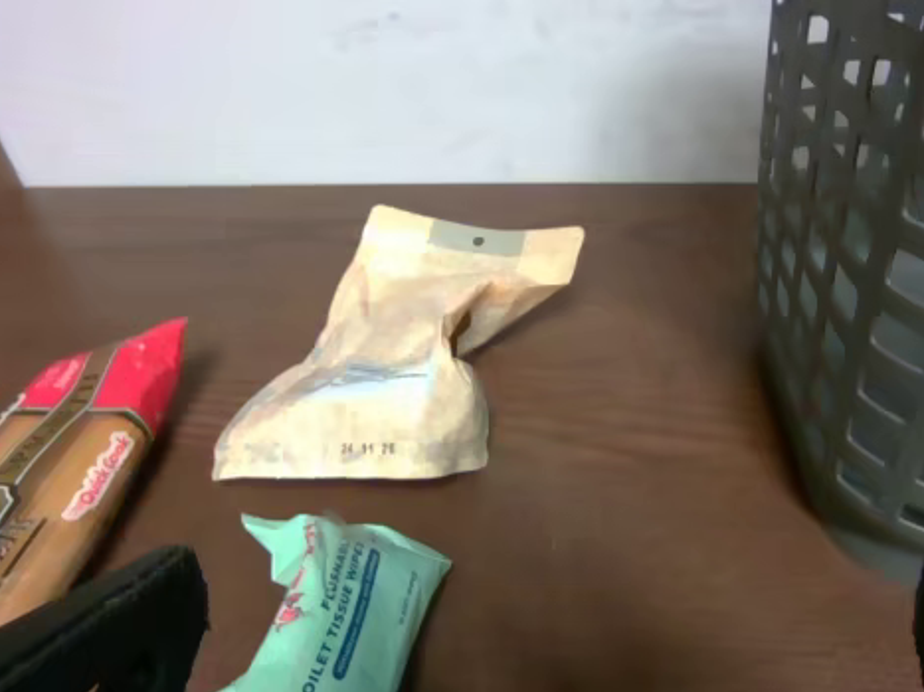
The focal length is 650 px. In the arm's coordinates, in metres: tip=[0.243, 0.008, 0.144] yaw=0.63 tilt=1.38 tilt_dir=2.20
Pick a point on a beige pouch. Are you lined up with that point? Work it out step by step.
Beige pouch: pixel (396, 356)
Where the gripper would land if lowered straight down: below the image
Offset right in the image ≈ -0.062 m
Offset up in the image ≈ 0.214 m
Image right, in the arm's axes = (cos(yaw), sin(yaw)) = (cos(0.63), sin(0.63)) = (0.808, 0.589)
Image up, in the arm's axes = (-sin(yaw), cos(yaw)) = (-0.589, 0.808)
Move = offset right × image right + offset up × image up = -0.062 × (0.808, 0.589) + 0.214 × (-0.589, 0.808) = (-0.176, 0.136) m
Target = tip + move = (0.243, 0.008) + (-0.176, 0.136) = (0.067, 0.144) m
Length of the move = √((-0.176)² + 0.136²) = 0.222 m
Lined up (within 0.02 m)? 0.222 ≥ 0.02, so no
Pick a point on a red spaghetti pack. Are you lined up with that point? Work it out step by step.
Red spaghetti pack: pixel (10, 497)
Where the gripper would land if lowered straight down: below the image
Offset right in the image ≈ -0.213 m
Offset up in the image ≈ 0.123 m
Image right, in the arm's axes = (cos(yaw), sin(yaw)) = (cos(0.63), sin(0.63)) = (0.808, 0.589)
Image up, in the arm's axes = (-sin(yaw), cos(yaw)) = (-0.589, 0.808)
Move = offset right × image right + offset up × image up = -0.213 × (0.808, 0.589) + 0.123 × (-0.589, 0.808) = (-0.245, -0.026) m
Target = tip + move = (0.243, 0.008) + (-0.245, -0.026) = (-0.002, -0.018) m
Length of the move = √((-0.245)² + (-0.026)²) = 0.246 m
Lined up (within 0.02 m)? 0.246 ≥ 0.02, so no
